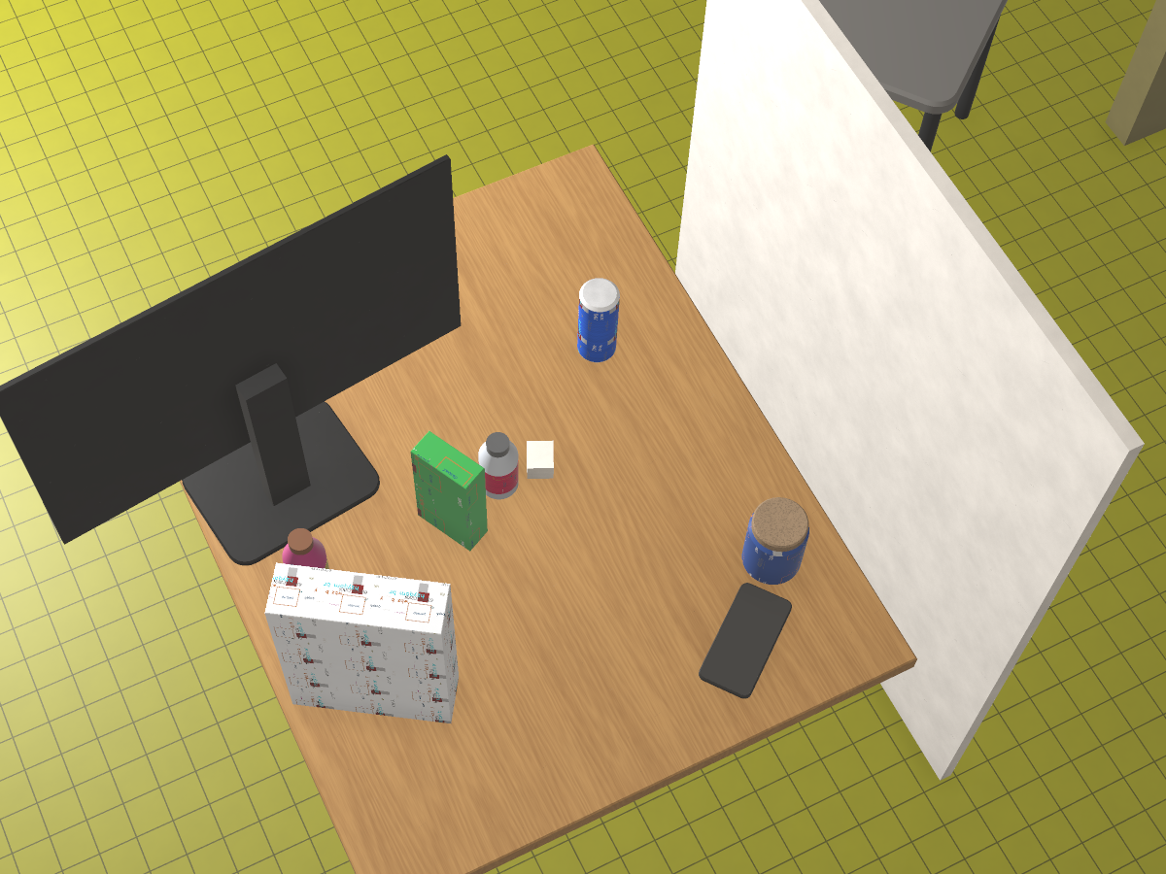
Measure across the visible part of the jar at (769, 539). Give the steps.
Actual span ~ 7.4 cm
Edges: (746, 534), (805, 547)
Span in pixels = sqrt((805 - 746)**2 + (547 - 534)**2) = 60 px
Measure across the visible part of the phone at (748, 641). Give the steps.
Actual span ~ 7.0 cm
Edges: (720, 628), (771, 652)
Span in pixels = sqrt((771 - 720)**2 + (652 - 628)**2) = 56 px
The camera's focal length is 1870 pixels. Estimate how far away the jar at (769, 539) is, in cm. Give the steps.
Depth = focal length * actual span / span in pixels = 1870 * 7.4 / 60 = 230.6 cm
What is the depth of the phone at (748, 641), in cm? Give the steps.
Depth = focal length * actual span / span in pixels = 1870 * 7.0 / 56 = 233.8 cm
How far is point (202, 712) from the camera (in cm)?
298.6
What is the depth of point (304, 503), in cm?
241.9
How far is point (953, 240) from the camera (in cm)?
220.0
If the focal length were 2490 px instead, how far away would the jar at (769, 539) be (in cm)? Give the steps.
Depth = focal length * actual span / span in pixels = 2490 * 7.4 / 60 = 307.1 cm
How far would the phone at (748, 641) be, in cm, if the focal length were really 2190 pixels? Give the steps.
Depth = focal length * actual span / span in pixels = 2190 * 7.0 / 56 = 273.8 cm
